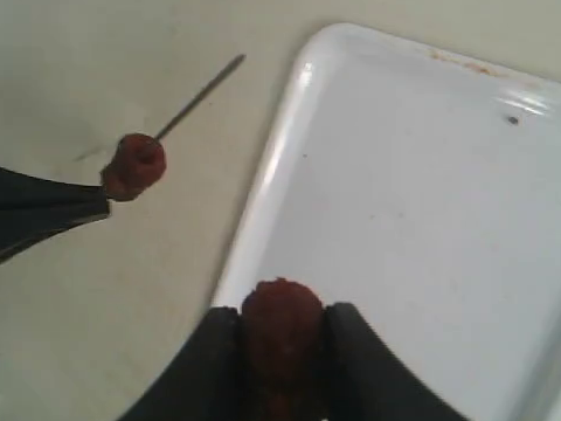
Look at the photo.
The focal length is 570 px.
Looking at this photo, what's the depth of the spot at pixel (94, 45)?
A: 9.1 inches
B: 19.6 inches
B
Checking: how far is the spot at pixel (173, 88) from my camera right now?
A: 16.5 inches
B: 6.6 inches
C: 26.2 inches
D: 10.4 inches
A
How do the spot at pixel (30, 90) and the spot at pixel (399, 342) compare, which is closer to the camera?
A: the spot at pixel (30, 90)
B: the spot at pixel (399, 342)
B
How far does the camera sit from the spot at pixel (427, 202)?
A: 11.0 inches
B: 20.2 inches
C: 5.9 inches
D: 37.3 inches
A
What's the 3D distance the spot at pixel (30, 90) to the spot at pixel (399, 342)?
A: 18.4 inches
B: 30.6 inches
A
